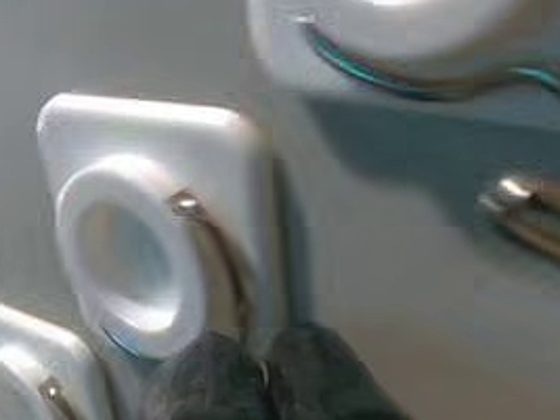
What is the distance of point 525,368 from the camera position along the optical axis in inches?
3.36

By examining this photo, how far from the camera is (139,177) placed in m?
0.108

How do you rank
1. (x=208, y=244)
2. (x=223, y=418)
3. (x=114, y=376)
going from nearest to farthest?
(x=223, y=418)
(x=208, y=244)
(x=114, y=376)

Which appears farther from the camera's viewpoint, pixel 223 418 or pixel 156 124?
pixel 156 124

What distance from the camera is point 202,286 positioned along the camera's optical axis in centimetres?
10.5

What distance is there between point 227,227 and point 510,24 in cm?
4.8

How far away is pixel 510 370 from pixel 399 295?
0.015 metres

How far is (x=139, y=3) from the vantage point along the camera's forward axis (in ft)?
0.349

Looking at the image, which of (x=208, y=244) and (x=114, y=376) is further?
(x=114, y=376)

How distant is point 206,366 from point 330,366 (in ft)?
0.046

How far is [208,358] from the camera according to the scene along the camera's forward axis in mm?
96

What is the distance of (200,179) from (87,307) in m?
0.034

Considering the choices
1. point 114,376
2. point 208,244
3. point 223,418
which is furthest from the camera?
point 114,376

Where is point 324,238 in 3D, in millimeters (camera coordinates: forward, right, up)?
(100, 5, -4)

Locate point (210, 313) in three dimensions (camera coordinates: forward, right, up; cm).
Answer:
(10.6, -0.9, -1.3)

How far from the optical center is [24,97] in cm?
13.1

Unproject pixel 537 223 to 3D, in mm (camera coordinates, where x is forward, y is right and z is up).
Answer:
(77, 22, -1)

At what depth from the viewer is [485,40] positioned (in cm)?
6.8

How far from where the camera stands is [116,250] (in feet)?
0.384

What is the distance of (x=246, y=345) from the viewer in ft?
0.363

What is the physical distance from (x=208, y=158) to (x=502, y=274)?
1.49 inches
